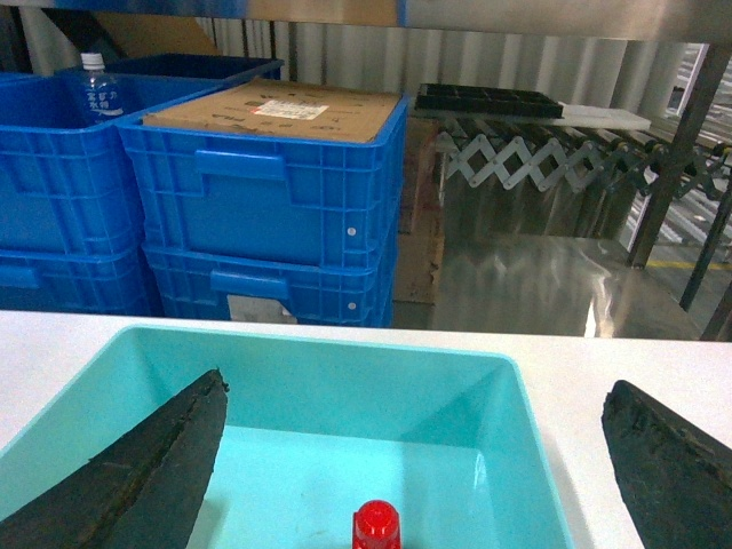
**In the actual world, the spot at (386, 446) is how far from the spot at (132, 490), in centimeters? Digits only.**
34.3

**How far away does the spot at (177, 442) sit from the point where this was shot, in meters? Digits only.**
0.078

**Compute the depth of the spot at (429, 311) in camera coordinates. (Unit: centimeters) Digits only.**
107.3

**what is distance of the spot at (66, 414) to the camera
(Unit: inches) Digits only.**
11.9

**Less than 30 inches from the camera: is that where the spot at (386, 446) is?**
Yes.

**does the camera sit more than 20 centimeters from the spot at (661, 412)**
No.

